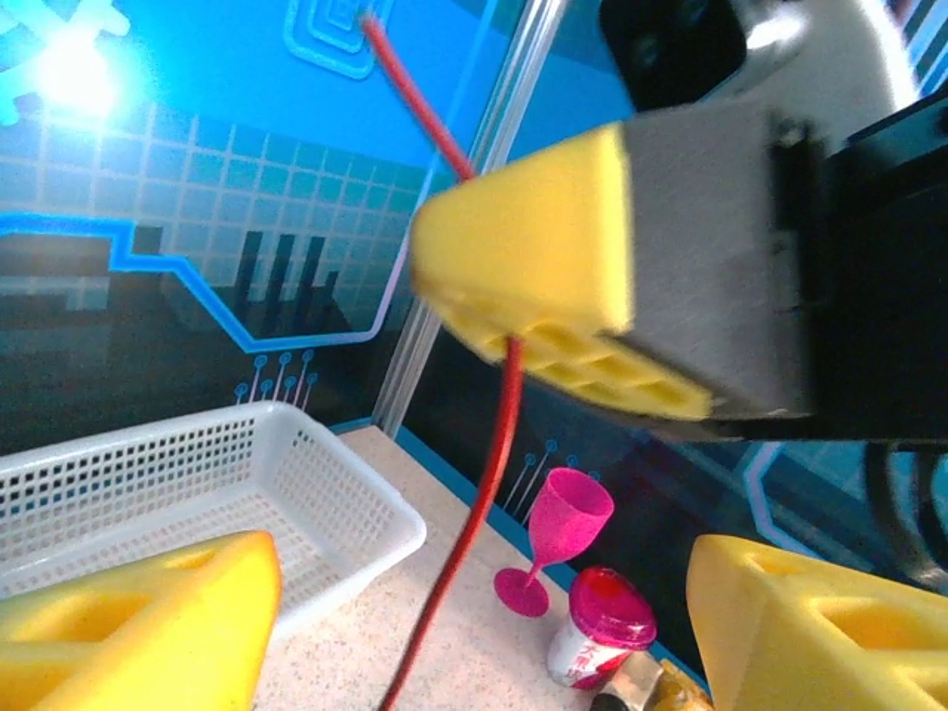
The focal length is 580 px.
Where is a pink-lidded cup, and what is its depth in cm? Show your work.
Position in the image: (611, 622)
Opposite edges: (566, 619), (646, 647)
Span in the image = √((646 - 566)² + (647 - 619)²) = 85 px
True span ≈ 8.3 cm
Distance = focal length × true span / span in the image = 580 × 8.3 / 85 = 56.6 cm
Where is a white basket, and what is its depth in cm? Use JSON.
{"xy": [91, 504], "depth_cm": 53.6}
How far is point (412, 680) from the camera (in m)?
0.553
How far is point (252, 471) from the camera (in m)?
0.686
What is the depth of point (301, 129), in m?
0.597
